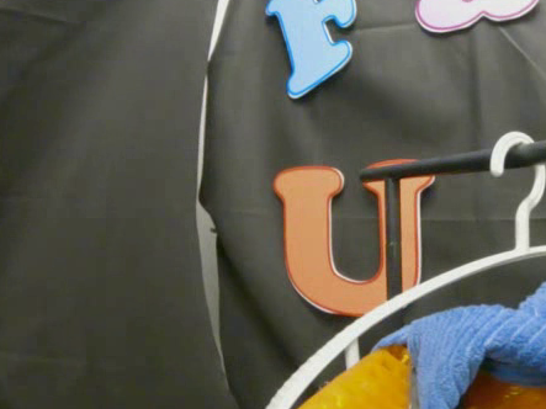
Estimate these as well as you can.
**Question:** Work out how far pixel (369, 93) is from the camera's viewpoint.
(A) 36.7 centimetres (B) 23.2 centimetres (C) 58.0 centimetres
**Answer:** C

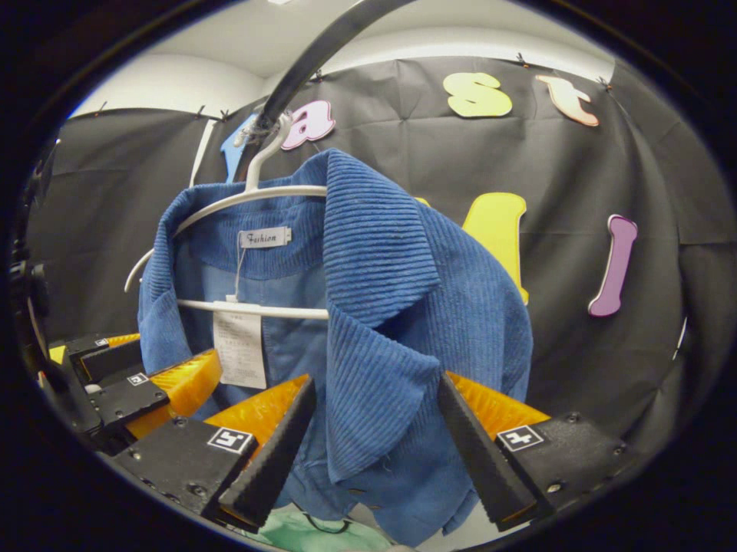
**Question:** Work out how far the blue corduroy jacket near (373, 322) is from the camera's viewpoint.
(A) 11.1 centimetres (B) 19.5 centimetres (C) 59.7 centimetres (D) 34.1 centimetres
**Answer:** A

